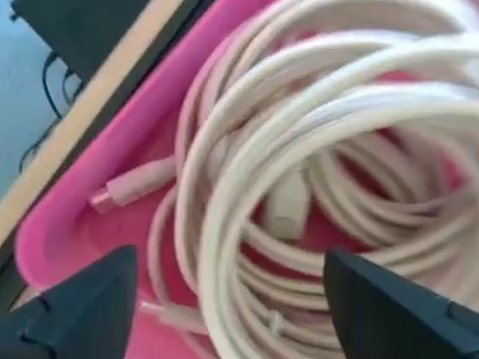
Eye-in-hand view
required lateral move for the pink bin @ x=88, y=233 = Left.
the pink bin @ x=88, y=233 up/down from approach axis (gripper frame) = Down 1.2 in.
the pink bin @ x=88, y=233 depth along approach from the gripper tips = 3.1 in.
